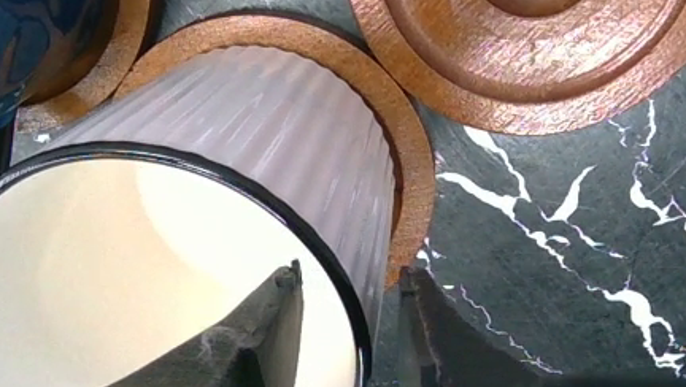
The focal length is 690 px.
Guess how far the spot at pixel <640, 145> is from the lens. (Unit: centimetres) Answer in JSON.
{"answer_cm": 21.5}

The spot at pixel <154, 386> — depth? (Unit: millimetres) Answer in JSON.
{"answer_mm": 83}

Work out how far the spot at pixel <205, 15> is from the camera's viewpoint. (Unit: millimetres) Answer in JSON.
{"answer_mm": 216}

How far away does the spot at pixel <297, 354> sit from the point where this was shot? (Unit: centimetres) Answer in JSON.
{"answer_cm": 14.5}

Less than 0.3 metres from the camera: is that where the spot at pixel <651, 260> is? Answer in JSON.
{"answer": true}

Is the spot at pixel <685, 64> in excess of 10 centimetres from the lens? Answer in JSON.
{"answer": true}

